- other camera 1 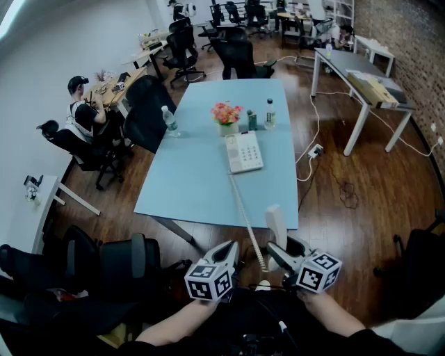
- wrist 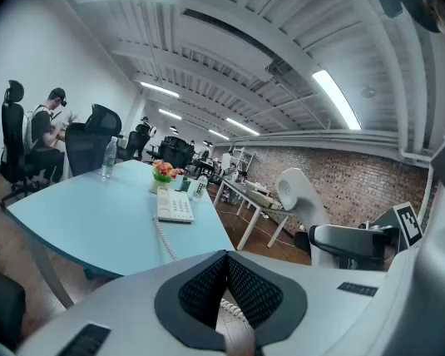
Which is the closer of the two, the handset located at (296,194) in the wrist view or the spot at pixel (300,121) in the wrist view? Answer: The handset located at (296,194) in the wrist view.
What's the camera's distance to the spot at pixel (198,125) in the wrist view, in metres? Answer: 5.36 metres.
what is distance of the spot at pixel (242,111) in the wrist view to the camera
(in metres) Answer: 4.13 metres.
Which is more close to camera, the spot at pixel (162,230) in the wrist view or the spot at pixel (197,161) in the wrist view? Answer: The spot at pixel (162,230) in the wrist view.
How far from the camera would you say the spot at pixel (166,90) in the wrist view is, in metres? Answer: 3.09 metres.
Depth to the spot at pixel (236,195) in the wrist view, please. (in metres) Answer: 3.67 metres.
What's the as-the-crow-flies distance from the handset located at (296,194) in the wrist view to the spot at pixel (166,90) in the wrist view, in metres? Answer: 4.25 metres.
